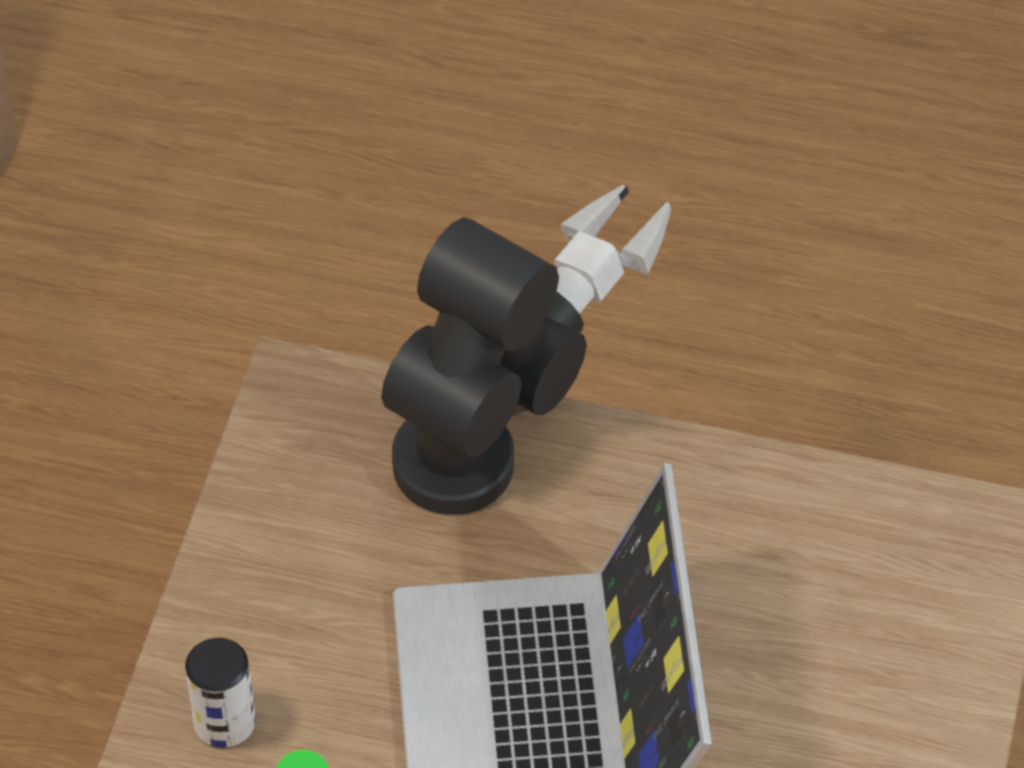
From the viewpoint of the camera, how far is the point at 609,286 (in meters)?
3.742

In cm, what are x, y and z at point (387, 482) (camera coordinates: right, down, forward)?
(-14.0, 11.1, 368.2)

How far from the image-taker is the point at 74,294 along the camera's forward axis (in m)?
4.624

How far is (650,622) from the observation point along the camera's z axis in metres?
3.418

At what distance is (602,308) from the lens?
4.607 meters

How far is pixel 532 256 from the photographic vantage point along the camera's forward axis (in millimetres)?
3490

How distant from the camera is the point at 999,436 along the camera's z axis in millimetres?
4472

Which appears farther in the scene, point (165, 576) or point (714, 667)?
point (165, 576)

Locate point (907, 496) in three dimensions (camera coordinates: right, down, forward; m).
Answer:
(0.444, 0.126, 3.669)

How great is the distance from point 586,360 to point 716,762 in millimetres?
1178

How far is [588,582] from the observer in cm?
358.6

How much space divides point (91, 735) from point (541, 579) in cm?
86.3

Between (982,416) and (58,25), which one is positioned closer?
(982,416)

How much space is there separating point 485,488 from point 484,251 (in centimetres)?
29.9

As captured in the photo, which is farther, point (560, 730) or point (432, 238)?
point (432, 238)

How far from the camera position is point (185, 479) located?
4.431 metres

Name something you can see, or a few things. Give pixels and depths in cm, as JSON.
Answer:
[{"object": "can", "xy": [220, 692], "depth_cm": 338.1}]

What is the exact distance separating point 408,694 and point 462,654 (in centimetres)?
7.6
